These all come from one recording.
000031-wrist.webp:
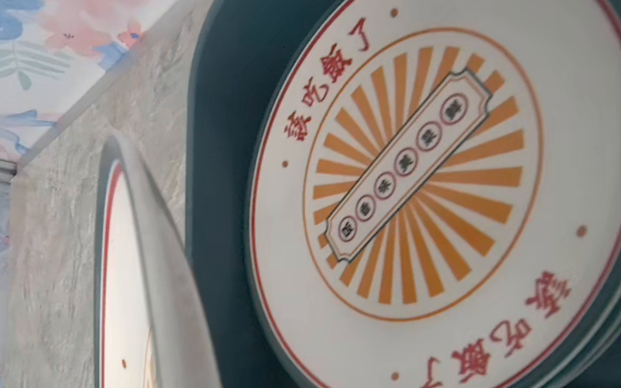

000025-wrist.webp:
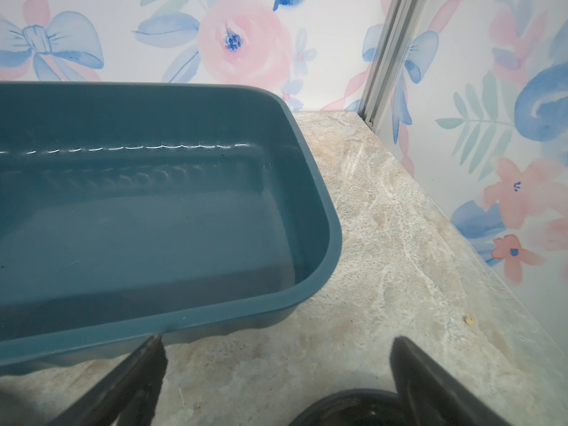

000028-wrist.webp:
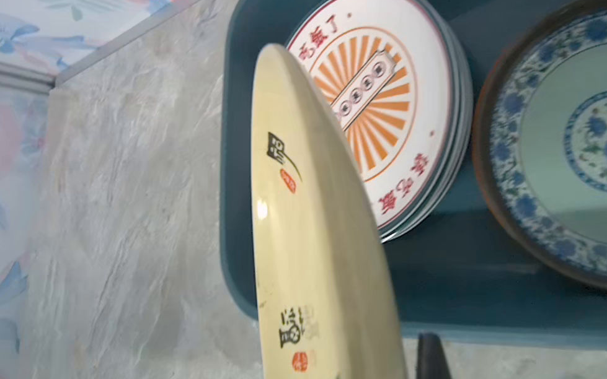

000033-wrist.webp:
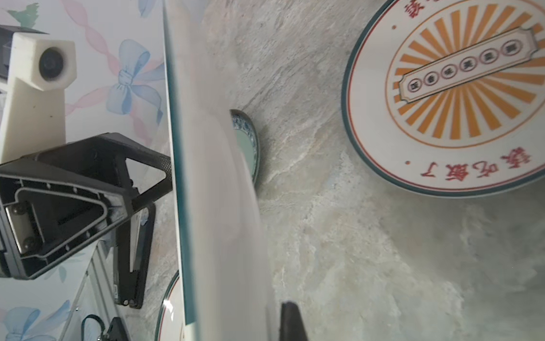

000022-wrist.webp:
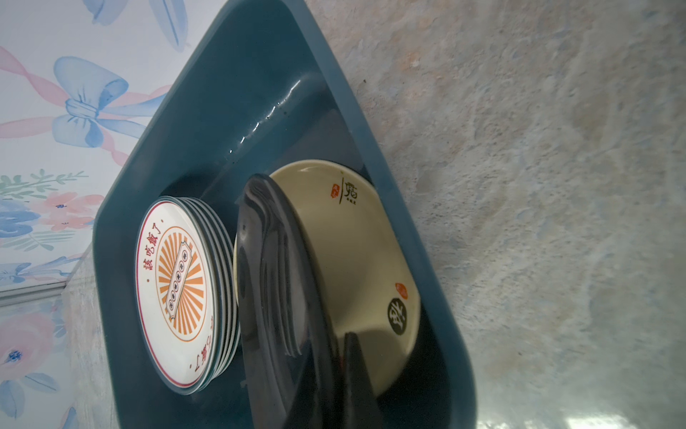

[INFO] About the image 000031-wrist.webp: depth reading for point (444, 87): 9.1 inches
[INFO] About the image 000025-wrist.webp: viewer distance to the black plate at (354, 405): 5.4 inches
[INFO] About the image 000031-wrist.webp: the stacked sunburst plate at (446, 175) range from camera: 8.7 inches
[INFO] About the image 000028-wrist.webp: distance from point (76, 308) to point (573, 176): 25.5 inches
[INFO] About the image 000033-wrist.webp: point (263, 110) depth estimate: 16.4 inches
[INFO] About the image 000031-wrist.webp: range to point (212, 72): 11.4 inches
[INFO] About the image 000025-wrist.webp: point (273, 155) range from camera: 11.6 inches
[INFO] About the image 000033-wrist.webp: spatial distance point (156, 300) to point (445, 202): 16.4 inches
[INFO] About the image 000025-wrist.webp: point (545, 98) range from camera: 8.7 inches
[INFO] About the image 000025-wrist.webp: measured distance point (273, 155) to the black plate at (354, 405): 9.4 inches
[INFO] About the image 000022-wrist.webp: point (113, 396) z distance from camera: 10.0 inches
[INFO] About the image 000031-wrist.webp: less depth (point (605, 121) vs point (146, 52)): point (605, 121)
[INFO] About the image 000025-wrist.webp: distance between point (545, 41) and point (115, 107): 16.6 inches
